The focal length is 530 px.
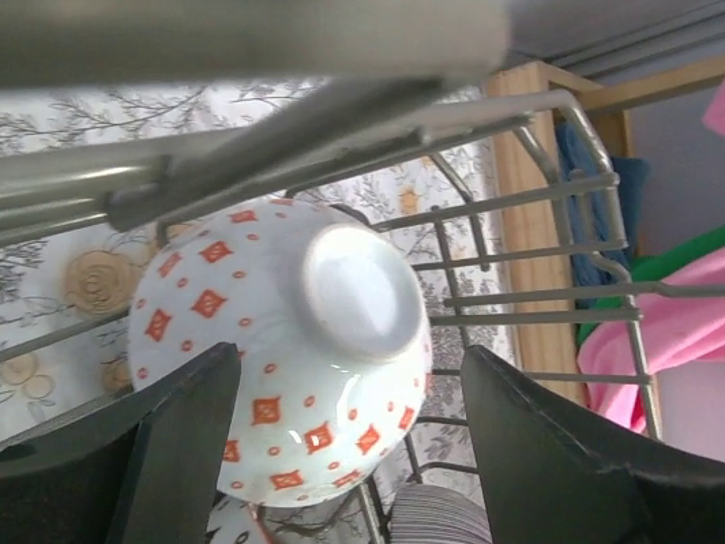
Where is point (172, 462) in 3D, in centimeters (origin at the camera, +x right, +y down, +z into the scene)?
(-3.5, 3.5, 9.6)

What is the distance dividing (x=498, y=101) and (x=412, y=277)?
0.232 feet

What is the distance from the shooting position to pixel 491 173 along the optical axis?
46.8 cm

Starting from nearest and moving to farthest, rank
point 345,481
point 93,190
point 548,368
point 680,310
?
point 93,190
point 345,481
point 680,310
point 548,368

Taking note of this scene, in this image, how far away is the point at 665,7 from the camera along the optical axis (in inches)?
20.11

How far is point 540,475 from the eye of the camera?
0.283 feet

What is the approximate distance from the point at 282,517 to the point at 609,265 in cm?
20.1

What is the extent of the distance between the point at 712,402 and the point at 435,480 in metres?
0.416

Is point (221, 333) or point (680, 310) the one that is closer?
point (221, 333)

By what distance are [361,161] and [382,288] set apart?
0.064 metres

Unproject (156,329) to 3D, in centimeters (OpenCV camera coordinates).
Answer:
(-6.5, 1.8, 16.6)

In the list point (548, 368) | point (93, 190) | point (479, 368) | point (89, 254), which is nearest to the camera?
point (93, 190)

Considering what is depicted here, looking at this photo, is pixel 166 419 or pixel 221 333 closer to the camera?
pixel 166 419

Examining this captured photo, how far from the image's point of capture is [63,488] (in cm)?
6.1

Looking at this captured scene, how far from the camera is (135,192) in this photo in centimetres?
8.1

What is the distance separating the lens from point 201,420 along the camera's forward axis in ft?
0.376

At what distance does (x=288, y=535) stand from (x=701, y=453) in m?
0.560

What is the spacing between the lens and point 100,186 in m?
0.076

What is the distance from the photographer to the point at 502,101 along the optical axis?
144mm

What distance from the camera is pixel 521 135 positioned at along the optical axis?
8.26 inches

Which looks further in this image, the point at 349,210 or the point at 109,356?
the point at 349,210

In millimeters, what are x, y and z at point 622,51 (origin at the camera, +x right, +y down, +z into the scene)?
(283, -240, 578)
